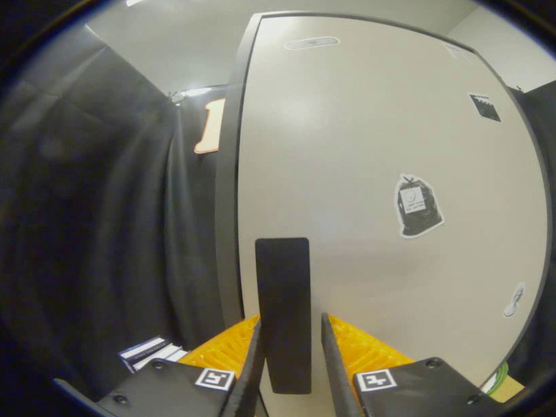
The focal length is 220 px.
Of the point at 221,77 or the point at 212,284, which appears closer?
the point at 212,284

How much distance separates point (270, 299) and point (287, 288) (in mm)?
11

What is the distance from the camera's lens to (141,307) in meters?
0.654

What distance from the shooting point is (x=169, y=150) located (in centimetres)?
90.3

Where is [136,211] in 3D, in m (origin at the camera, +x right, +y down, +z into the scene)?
(-0.548, 0.001, 0.737)

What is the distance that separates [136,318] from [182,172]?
0.687 metres

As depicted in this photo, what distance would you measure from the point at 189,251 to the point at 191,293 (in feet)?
0.626

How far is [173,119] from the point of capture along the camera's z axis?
35.71 inches

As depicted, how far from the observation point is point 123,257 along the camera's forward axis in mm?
650

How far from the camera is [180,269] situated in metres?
0.801

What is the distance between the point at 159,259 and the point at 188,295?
204mm

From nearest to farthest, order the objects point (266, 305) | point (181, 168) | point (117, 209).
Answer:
point (266, 305)
point (117, 209)
point (181, 168)

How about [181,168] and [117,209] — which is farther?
[181,168]

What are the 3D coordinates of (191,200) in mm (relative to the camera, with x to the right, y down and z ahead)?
(-340, -39, 824)

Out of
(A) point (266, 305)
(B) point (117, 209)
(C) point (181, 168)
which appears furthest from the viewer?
(C) point (181, 168)

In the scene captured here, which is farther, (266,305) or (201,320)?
(201,320)

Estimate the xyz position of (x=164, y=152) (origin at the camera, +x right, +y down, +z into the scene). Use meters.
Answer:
(-0.512, -0.293, 0.881)

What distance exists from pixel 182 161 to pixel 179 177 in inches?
3.16

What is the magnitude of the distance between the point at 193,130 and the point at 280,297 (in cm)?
97.0

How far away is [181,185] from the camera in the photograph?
0.844 metres

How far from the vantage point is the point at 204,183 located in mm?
818

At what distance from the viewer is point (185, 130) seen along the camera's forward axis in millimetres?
894

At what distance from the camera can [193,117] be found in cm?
89.6
